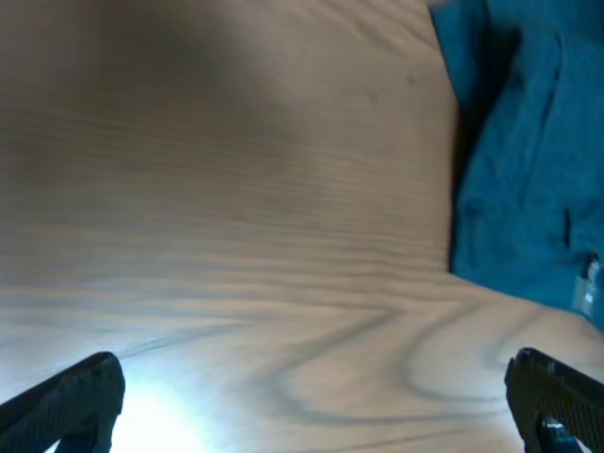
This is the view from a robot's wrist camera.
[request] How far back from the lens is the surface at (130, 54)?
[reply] 0.204 m
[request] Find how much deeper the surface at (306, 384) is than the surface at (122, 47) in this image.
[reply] 0.043 m
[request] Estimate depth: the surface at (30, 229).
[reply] 0.184 m
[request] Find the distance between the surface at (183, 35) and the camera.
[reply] 0.215 m
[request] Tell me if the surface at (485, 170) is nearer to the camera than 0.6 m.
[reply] Yes
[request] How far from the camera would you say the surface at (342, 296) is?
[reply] 0.258 m
